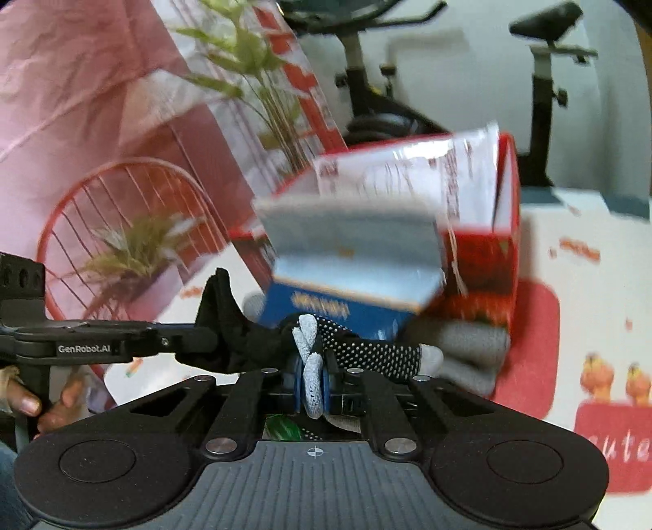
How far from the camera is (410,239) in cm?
20.8

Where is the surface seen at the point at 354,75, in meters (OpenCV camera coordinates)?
(0.140, -0.684, 0.816)

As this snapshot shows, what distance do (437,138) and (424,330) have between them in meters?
0.259

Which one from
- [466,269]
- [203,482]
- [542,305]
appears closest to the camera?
[203,482]

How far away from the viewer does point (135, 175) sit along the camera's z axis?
19.45 inches

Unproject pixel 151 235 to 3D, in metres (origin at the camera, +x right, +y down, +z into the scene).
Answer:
(-0.320, -0.100, 0.546)

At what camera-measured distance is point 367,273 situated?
0.772 ft

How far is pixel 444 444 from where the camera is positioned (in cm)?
5.2

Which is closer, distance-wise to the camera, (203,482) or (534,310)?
(203,482)

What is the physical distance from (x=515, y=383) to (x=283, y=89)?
0.846 m

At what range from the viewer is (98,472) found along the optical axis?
0.127 ft

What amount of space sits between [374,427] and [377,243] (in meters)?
0.182

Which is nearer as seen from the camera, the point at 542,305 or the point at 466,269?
the point at 466,269

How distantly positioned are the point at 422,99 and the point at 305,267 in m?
1.097

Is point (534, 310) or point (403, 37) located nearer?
point (534, 310)

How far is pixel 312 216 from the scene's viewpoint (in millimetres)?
249

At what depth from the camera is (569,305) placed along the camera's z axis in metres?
0.231

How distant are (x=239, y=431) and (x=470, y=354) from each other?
0.216 meters

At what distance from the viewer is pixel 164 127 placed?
51.7 centimetres

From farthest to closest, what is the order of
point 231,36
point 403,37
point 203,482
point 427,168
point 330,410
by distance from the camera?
1. point 403,37
2. point 231,36
3. point 427,168
4. point 330,410
5. point 203,482

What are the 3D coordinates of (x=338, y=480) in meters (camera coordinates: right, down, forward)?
(0.005, 0.035, 0.047)

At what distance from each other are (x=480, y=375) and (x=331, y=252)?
0.166 metres

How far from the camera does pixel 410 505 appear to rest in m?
0.038
